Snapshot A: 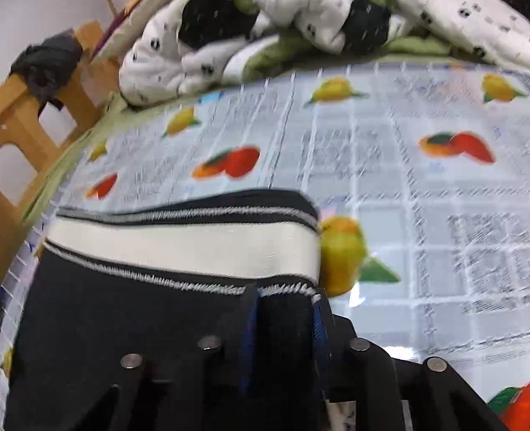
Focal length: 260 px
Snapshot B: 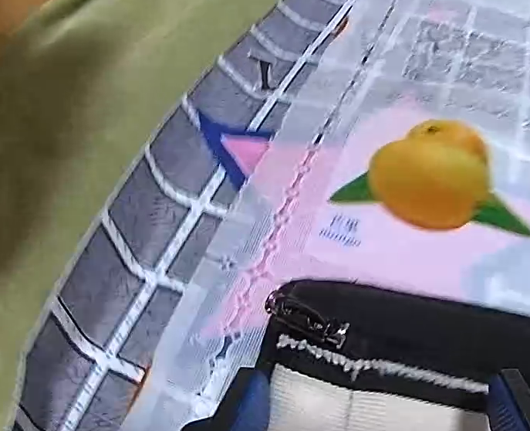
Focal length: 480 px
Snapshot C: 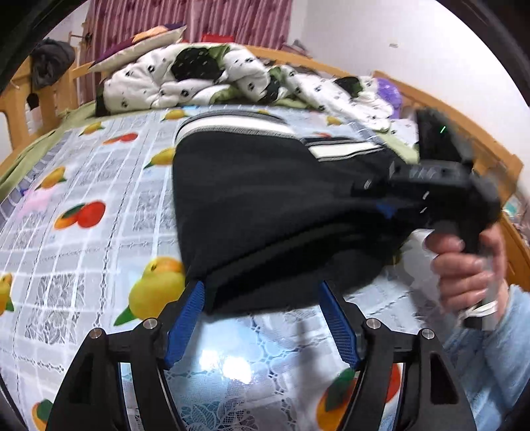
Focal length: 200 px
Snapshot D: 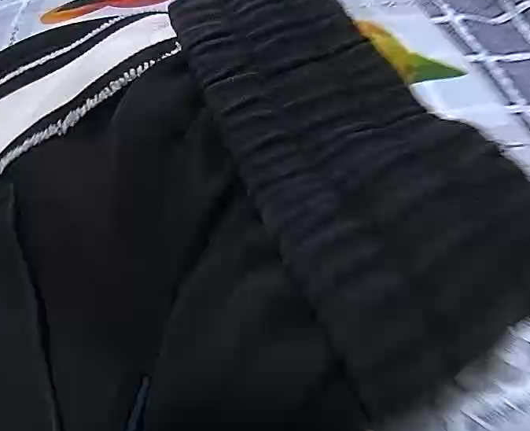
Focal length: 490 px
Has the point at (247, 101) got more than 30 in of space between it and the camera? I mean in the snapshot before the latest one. no
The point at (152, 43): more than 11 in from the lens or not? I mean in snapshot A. yes
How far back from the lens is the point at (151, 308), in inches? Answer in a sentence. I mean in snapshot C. The depth is 5.2 in.
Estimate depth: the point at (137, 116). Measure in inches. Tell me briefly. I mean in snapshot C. About 16.3 in.
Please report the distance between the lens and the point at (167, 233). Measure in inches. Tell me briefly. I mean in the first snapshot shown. Maybe 6.4 in.
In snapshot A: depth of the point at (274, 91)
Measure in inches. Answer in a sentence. That's 14.0 in.
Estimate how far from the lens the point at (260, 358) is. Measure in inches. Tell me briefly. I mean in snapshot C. Estimated at 4.8 in.
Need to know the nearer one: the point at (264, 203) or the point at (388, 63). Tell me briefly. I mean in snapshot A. Looks like the point at (264, 203).
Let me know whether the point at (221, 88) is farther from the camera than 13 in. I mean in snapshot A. yes
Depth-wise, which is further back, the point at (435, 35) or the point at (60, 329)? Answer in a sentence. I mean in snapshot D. The farther one is the point at (435, 35).
